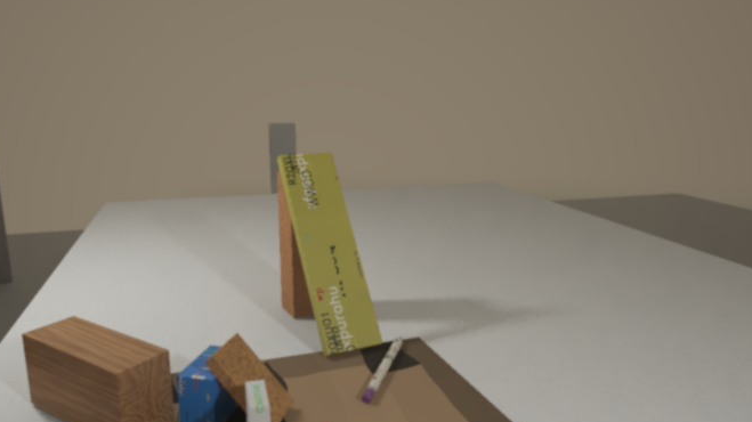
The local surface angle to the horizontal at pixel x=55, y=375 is 90°.
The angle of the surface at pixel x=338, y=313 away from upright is 33°.
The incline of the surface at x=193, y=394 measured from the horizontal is 90°.
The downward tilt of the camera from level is 12°.
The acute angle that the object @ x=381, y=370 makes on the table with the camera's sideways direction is 75°.
